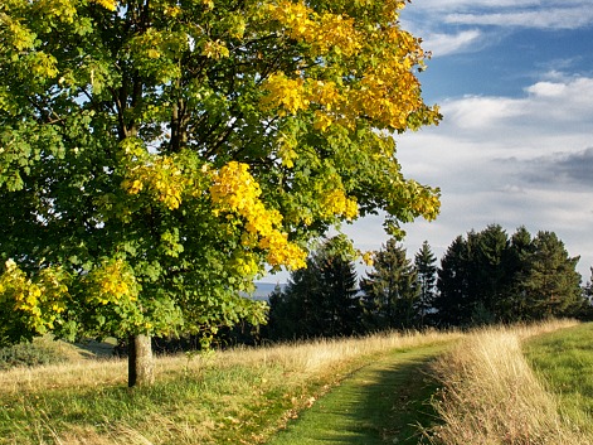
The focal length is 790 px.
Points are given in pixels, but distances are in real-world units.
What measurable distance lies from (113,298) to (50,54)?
435 cm

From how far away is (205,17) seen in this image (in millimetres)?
13603

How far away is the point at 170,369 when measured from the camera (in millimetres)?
19850

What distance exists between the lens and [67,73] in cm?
1267

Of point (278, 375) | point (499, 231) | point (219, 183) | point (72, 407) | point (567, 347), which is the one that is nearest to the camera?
point (219, 183)

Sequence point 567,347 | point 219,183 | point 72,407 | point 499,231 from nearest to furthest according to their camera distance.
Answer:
point 219,183, point 72,407, point 567,347, point 499,231

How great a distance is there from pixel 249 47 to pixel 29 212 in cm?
501

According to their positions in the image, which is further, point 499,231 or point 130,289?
point 499,231

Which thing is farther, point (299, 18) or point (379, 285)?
point (379, 285)

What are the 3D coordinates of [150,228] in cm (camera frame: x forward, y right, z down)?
(1367, -254, 9)

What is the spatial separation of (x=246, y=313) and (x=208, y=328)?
1209 millimetres

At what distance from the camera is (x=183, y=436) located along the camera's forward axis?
12.3 metres

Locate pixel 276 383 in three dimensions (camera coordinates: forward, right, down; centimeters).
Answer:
(1858, -48, 368)

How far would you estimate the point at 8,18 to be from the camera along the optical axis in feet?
39.9

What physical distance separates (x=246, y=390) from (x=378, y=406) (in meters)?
2.77

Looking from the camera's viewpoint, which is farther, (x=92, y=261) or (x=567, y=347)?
(x=567, y=347)

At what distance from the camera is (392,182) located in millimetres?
15344

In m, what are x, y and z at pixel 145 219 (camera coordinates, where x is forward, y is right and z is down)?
(13.80, -2.65, -0.07)

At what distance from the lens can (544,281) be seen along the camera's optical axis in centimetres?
7414

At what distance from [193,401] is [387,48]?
24.2 feet

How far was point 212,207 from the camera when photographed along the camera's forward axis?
12759 millimetres

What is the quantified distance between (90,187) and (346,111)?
4.91 metres

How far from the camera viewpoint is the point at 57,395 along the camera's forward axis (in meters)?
16.5
